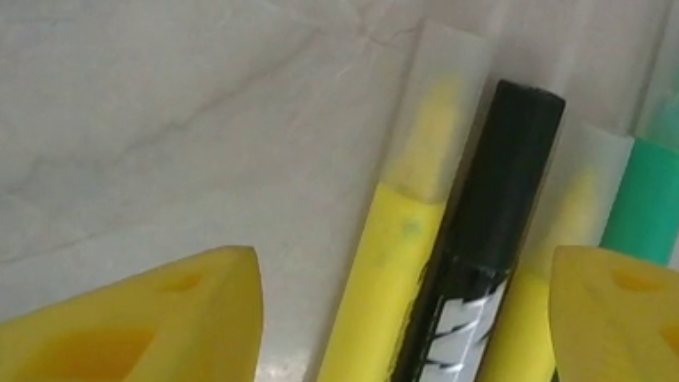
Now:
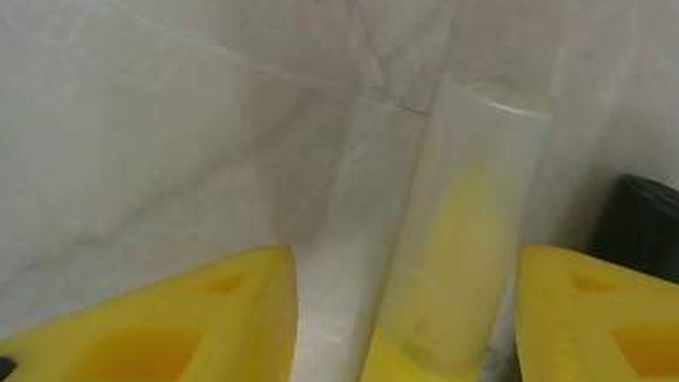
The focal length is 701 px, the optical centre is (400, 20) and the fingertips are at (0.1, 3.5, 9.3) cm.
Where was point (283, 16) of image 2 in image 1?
out of view
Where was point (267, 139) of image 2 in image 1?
[288, 60]
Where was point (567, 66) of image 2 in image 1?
[475, 14]
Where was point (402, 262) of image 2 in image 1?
[399, 135]
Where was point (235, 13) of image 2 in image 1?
out of view
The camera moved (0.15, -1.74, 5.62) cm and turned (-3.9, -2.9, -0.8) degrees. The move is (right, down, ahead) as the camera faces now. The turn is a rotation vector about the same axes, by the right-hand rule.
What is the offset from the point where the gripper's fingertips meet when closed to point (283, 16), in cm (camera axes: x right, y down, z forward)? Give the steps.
In image 1: out of view, so can't triangulate
Depth by eye ≈ 8.8 cm
Right of the camera = (x - centre x) * depth / focal length = (283 - 400) * 8.8 / 701 = -1.5 cm
Down from the camera = (y - centre y) * depth / focal length = (16 - 20) * 8.8 / 701 = -0.1 cm
From the fingertips = (right, down, depth) - fingertips = (-1.5, -0.1, 8.8) - (0.1, 3.5, 9.3) = (-1.6, -3.6, -0.5) cm
Between the fingers? no
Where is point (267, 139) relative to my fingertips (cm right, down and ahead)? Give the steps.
In image 1: (288, 60)
Lens distortion: small
Corrected for the turn = (288, 60) rotated by (3.9, 2.9, 0.8) degrees = (324, 11)
Parallax in y = 11 - 139 = -128 px
Pixels from centre = 11 - 20 = -9 px
Depth = (focal length * move down - pixels from centre * move ahead) / parallax = (701 * (-1.74) - (-9) * 5.62) / (-128) = (-1219.74 - (-50.58)) / (-128) = -1169.16 / (-128) = 9.1 cm
Right of the camera = (x - centre x) * depth / focal length = (267 - 400) * 9.1 / 701 = -1.7 cm
Down from the camera = (y - centre y) * depth / focal length = (139 - 20) * 9.1 / 701 = 1.5 cm
From the fingertips = (right, down, depth) - fingertips = (-1.7, 1.5, 9.1) - (0.1, 3.5, 9.3) = (-1.8, -2.0, -0.2) cm
Between the fingers? no
